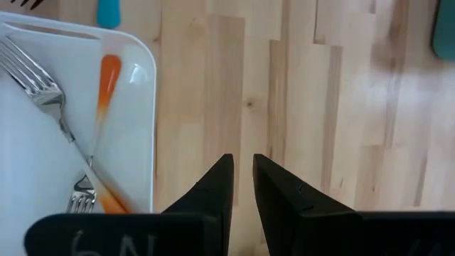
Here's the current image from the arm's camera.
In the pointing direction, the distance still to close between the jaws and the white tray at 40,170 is 3.6 in.
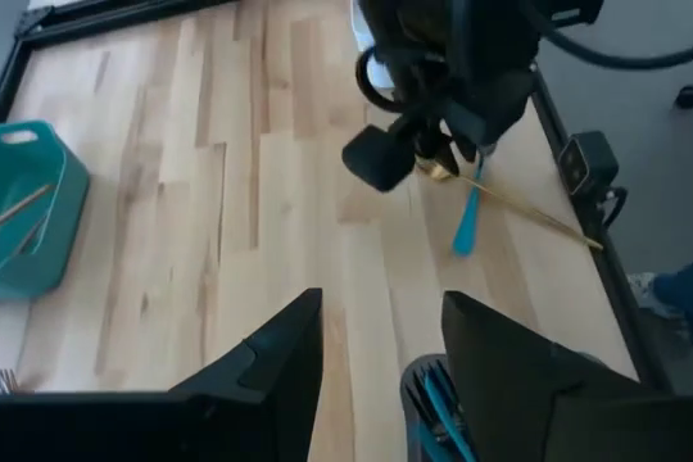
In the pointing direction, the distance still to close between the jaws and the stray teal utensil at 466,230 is 11.3 in.
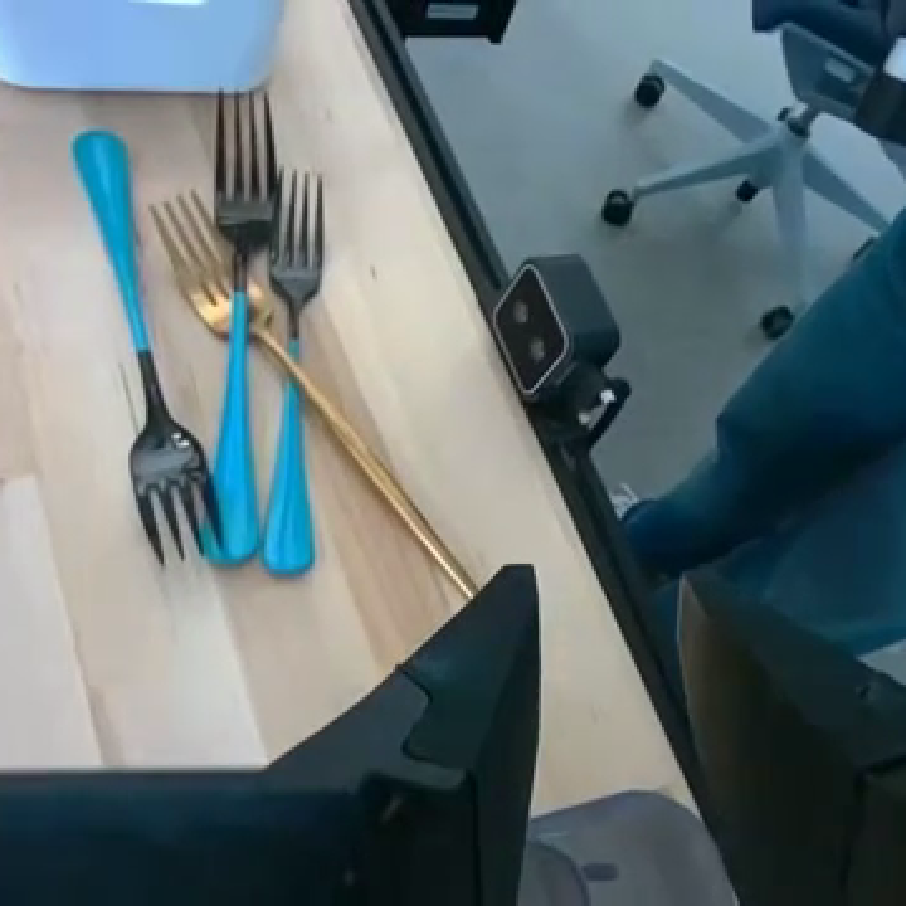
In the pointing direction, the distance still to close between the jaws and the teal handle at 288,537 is 6.8 in.
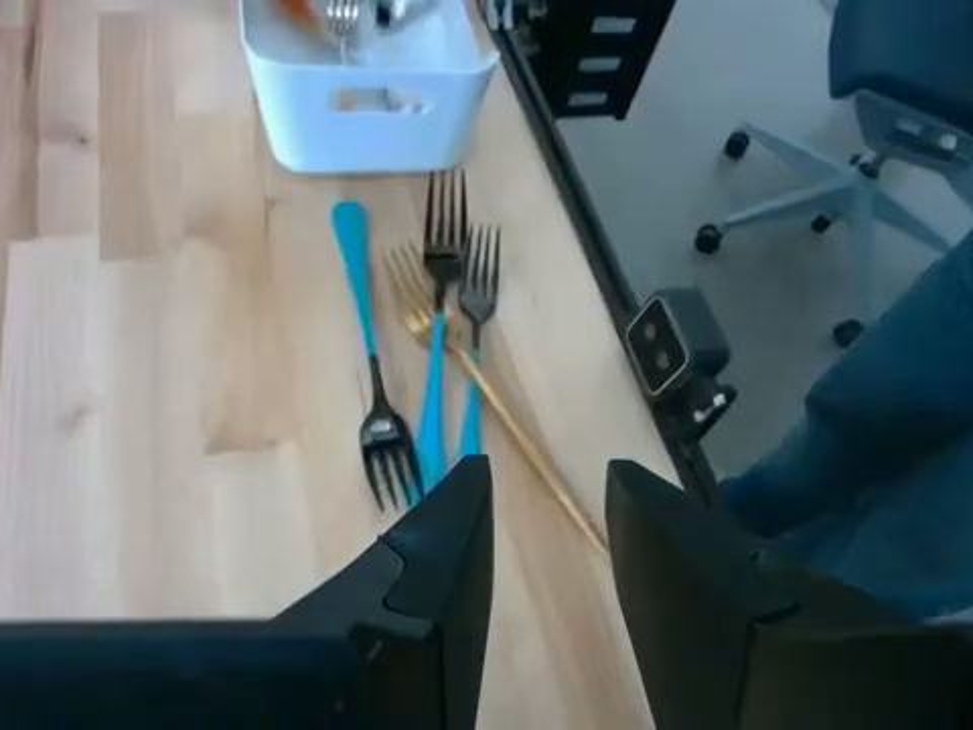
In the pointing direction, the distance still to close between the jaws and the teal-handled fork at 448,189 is 13.3 in.
